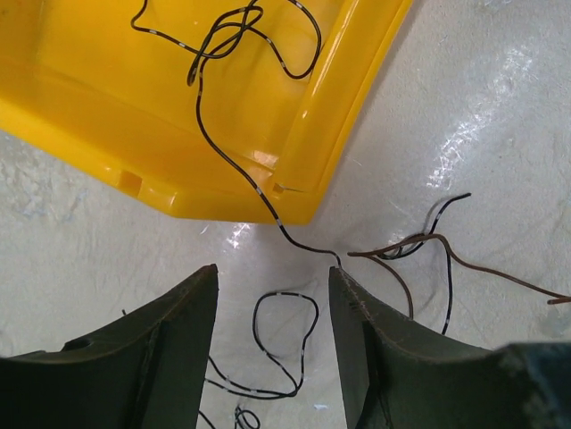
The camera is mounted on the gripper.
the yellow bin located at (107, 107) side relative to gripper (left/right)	Left.
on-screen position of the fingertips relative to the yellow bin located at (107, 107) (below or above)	Below.
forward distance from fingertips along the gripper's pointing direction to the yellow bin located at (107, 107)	0.058 m.
